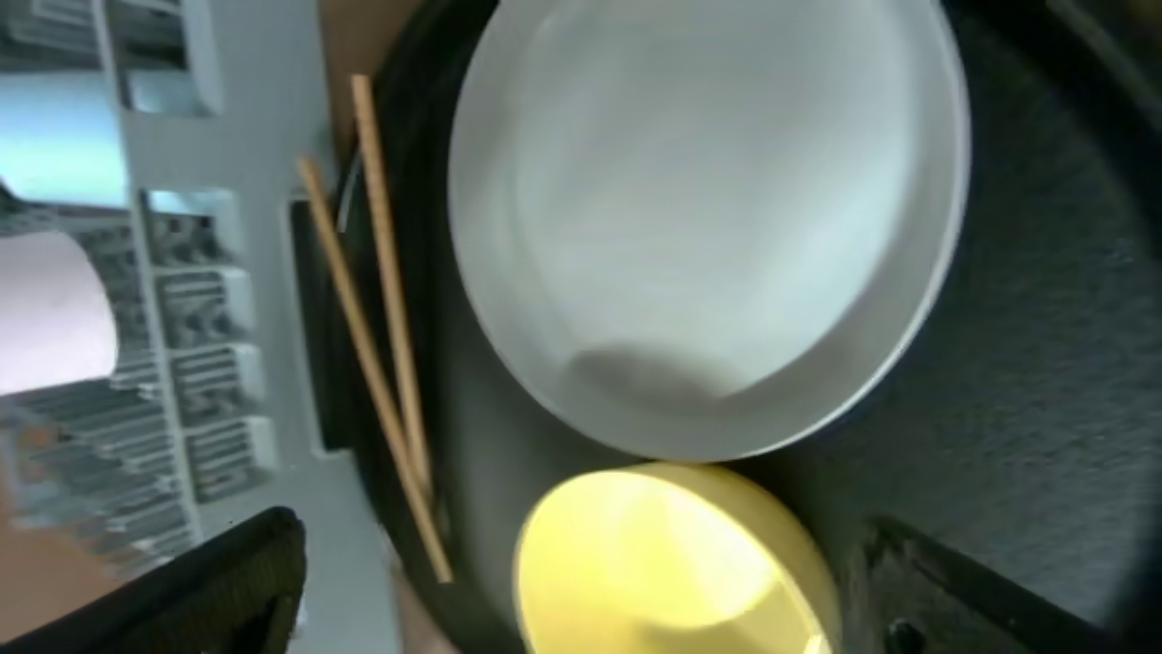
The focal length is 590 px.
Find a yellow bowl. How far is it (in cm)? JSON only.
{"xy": [672, 565], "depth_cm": 23.7}
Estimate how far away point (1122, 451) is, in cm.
15.0
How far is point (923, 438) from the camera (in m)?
0.178
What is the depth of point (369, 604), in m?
0.367
